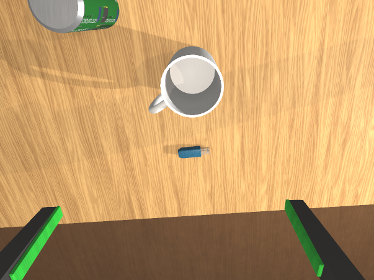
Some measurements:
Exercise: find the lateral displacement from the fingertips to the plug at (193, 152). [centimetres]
1.2 centimetres right

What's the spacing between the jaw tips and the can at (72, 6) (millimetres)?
222 millimetres

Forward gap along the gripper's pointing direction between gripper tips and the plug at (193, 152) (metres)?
0.292 metres

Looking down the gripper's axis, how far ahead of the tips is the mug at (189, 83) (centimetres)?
30.4 centimetres

